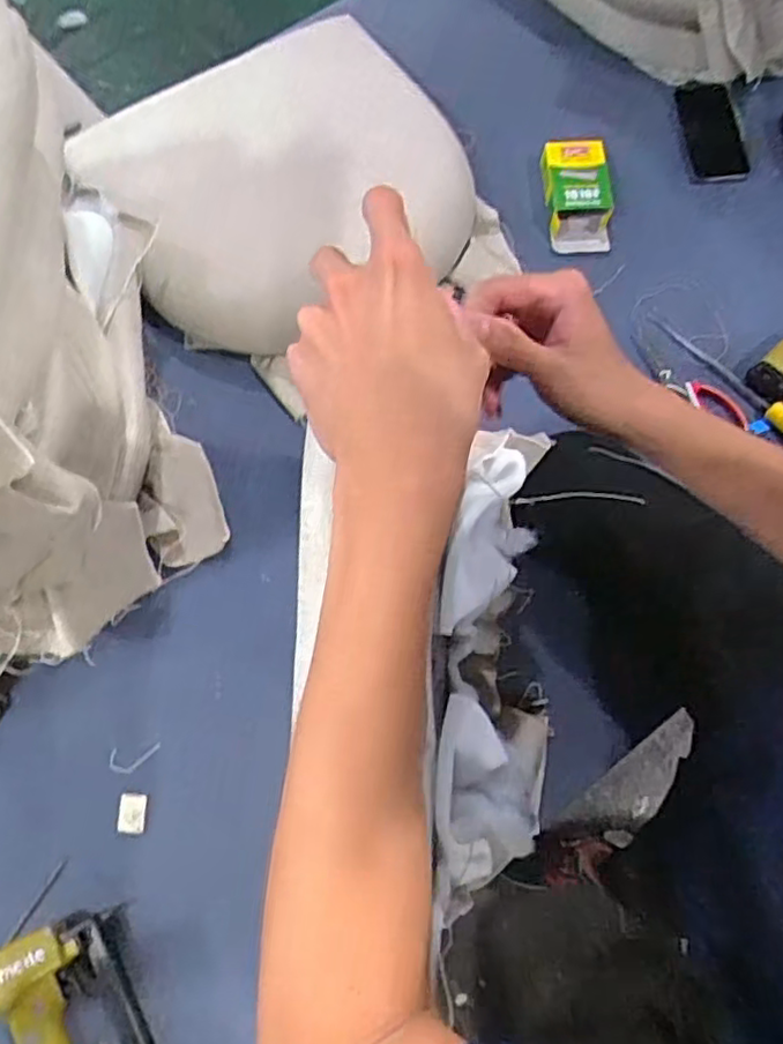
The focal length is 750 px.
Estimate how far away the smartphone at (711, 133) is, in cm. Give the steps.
Edges: (699, 84), (722, 182)
Physical size parallel to the image plane ≈ 12.8 cm
Size in the image = sqrt((722 - 699)^2 + (182 - 84)^2) = 101 px
Depth = focal length * physical size / size in the image = 750 * 12.8 / 101 = 95.0 cm
